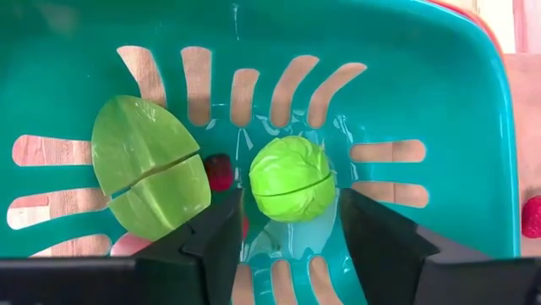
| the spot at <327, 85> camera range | 16.3 centimeters |
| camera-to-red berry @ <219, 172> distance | 16.8 centimeters |
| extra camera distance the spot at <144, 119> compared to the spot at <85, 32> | 3.9 centimeters |
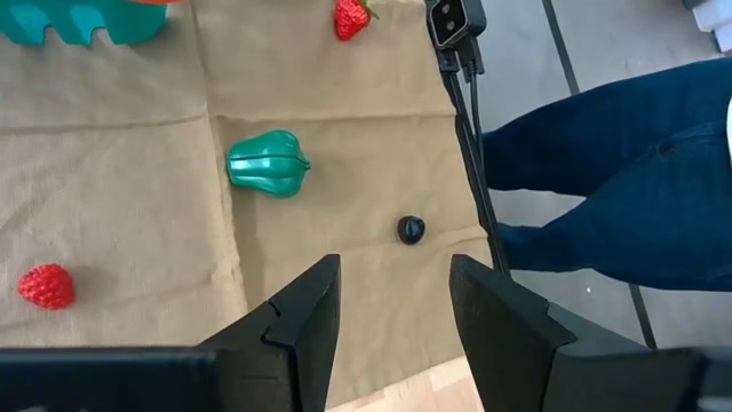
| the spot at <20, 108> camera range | 23.4 centimeters |
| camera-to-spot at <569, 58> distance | 191.5 centimeters |
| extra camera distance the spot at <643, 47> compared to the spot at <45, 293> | 202.9 centimeters |
